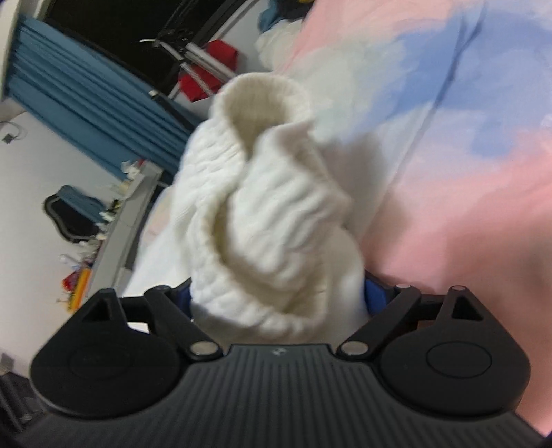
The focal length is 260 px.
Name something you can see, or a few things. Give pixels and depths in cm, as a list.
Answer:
- duvet (465, 155): 11.2 cm

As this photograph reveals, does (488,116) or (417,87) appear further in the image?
(417,87)

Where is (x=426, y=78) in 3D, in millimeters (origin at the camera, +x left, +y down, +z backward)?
(-110, -104, -148)

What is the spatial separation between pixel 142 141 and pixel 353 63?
6.531ft

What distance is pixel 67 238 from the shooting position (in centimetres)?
145.9

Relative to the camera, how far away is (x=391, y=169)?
14.9 centimetres

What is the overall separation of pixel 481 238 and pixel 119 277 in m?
1.651

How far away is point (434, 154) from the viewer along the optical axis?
129mm

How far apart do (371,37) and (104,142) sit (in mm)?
2270

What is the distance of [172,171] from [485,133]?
85.71 inches

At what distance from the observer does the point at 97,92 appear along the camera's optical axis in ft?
4.592

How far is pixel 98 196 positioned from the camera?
183.3 cm

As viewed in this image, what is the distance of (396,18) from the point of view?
184 mm

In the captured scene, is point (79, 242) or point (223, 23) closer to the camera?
point (223, 23)

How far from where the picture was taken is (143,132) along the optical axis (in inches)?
67.07

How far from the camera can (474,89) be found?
0.116 metres

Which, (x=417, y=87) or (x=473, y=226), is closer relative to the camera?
(x=473, y=226)

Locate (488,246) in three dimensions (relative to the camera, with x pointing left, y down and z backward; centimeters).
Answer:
(-9.5, 1.3, -8.8)
